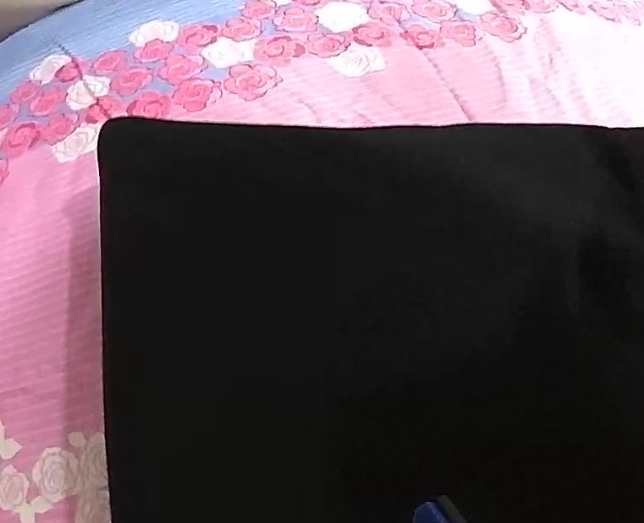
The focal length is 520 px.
Q: how far away is the spot at <13, 267> from the camera in this shot
A: About 268 mm.
Q: What distance separates the spot at <503, 57> from the camera?
A: About 337 mm.
Q: Is the spot at <33, 404> more remote from the camera than the spot at <48, 145>?
A: No.
Q: Quick one: depth of the spot at <115, 227>?
A: About 233 mm.
Q: camera to the spot at <224, 101> distance pls
A: About 324 mm.
Q: Let me know the depth of the spot at <259, 48>.
A: About 351 mm.
